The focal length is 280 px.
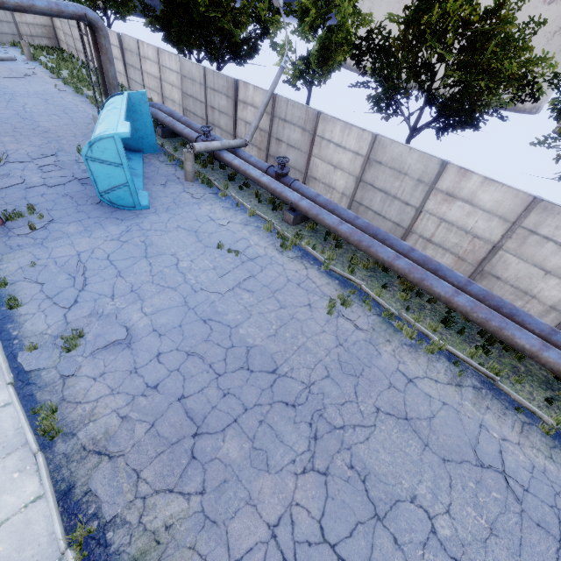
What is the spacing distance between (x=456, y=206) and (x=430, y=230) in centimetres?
125

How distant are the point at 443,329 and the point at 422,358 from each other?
171cm

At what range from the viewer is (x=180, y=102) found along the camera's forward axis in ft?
63.8

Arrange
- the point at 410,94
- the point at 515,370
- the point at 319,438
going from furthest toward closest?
the point at 410,94 > the point at 515,370 > the point at 319,438

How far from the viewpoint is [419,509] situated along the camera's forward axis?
5.34 m

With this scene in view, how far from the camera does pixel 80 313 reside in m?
7.25

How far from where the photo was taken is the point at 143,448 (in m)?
5.32

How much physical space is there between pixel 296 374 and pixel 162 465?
3330 millimetres

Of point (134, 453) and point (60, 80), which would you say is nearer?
point (134, 453)

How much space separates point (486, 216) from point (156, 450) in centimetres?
1158

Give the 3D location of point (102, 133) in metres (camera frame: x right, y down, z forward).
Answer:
(-5.79, -4.79, 9.16)

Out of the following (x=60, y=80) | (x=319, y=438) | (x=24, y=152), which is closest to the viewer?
(x=319, y=438)

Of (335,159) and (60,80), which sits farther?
(60,80)

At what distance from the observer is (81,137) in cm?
1527

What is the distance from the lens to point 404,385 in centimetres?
727

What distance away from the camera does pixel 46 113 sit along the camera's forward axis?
16.9 metres

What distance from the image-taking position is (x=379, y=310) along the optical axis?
9047mm

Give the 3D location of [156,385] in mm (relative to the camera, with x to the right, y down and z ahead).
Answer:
(-2758, 2330, 6238)

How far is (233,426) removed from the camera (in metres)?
5.88

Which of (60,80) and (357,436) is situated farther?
(60,80)

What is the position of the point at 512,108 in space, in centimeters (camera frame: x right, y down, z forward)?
(5163, -3836, 6247)

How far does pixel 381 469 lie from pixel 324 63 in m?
19.8

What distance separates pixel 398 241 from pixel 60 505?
35.5ft
